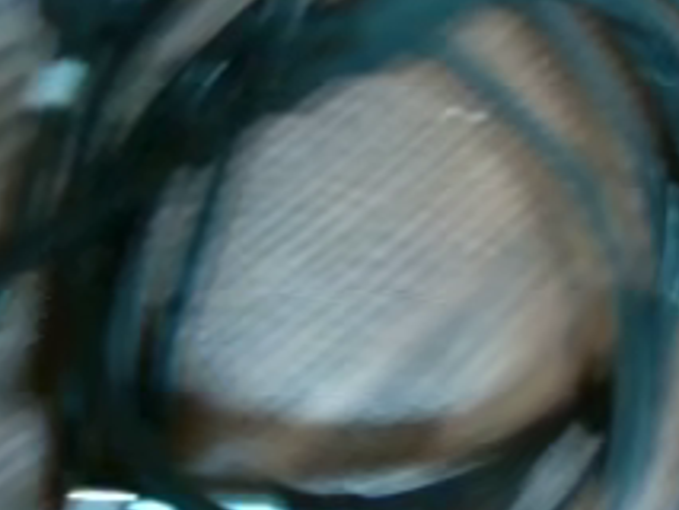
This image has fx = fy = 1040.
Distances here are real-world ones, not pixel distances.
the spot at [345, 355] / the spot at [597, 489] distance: 5.9 cm.
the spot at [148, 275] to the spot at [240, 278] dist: 1.4 cm.
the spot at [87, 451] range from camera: 15.9 cm.
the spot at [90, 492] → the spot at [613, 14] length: 11.4 cm.
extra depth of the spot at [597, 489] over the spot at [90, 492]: 3.2 cm.
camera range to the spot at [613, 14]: 17.3 cm.
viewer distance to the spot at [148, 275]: 15.8 cm.
